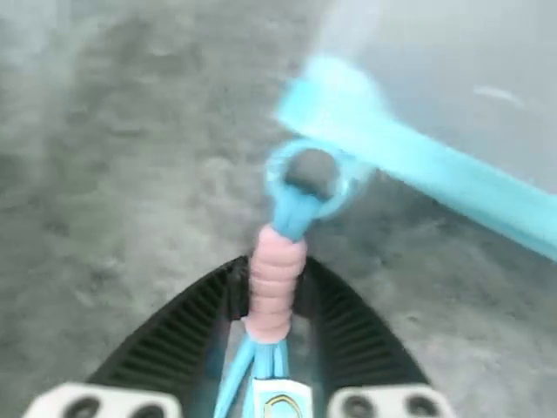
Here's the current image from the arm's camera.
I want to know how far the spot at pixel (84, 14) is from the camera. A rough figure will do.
11 centimetres

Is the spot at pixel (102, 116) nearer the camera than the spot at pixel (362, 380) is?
no

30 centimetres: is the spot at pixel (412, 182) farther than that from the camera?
no

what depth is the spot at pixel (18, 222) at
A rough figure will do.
12 centimetres

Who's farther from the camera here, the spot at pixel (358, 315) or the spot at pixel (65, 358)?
the spot at pixel (65, 358)

